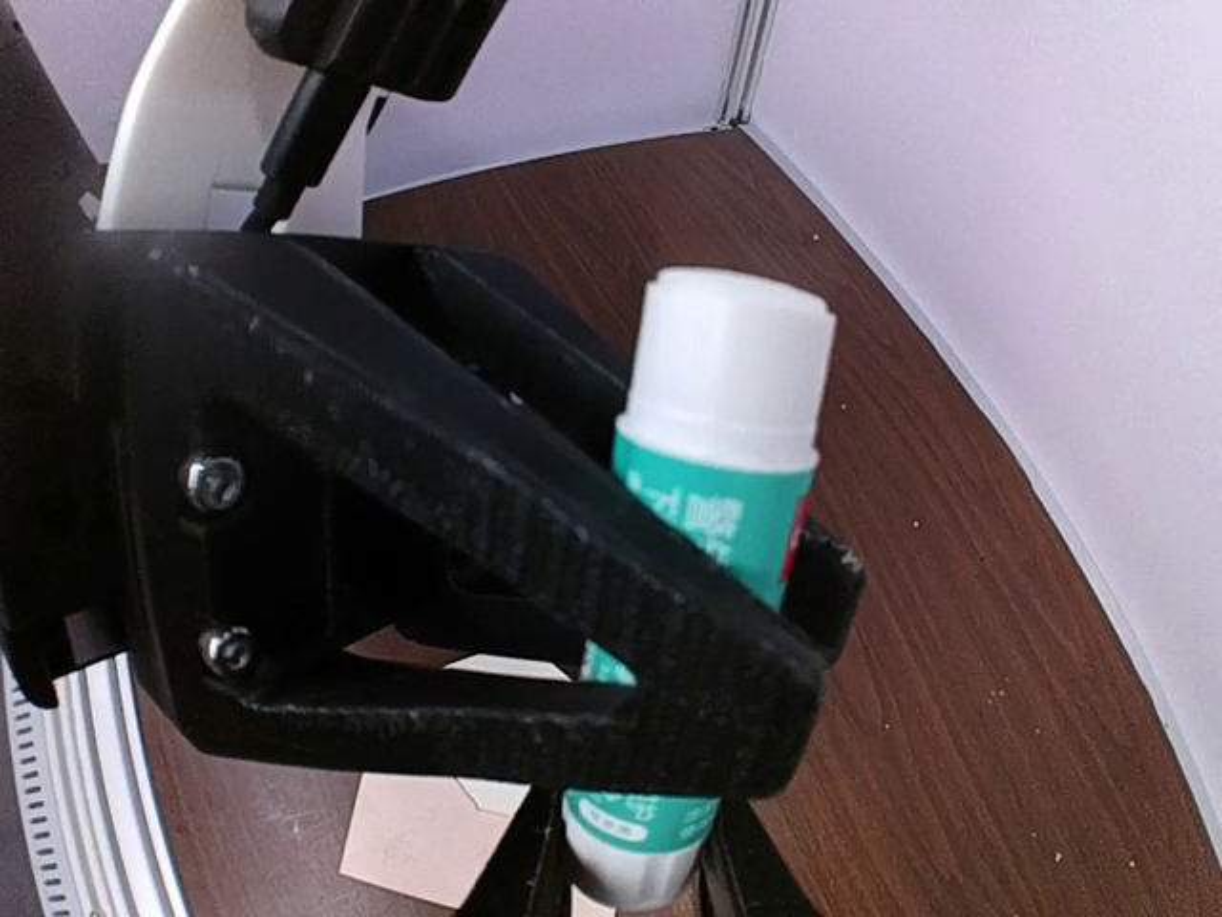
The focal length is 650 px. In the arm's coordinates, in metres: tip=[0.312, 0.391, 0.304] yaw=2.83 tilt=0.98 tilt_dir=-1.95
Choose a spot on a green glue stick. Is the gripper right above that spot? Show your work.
Green glue stick: pixel (715, 430)
Where the gripper would land: (631, 801)
Error right in the picture ≈ 0.001 m
Error up in the picture ≈ 0.027 m
Picture right, in the arm's axes = (cos(yaw), sin(yaw)) = (cos(2.83), sin(2.83)) = (-0.952, 0.307)
Picture up, in the arm's axes = (-sin(yaw), cos(yaw)) = (-0.307, -0.952)
Move = error right · picture right + error up · picture up = 0.001 · (-0.952, 0.307) + 0.027 · (-0.307, -0.952) = (-0.009, -0.025) m
Goal = tip + move = (0.312, 0.391) + (-0.009, -0.025) = (0.303, 0.366) m
Distance to move = √((-0.009)² + (-0.025)²) = 0.027 m
Lined up (within 0.02 m)? 0.027 ≥ 0.02, so no
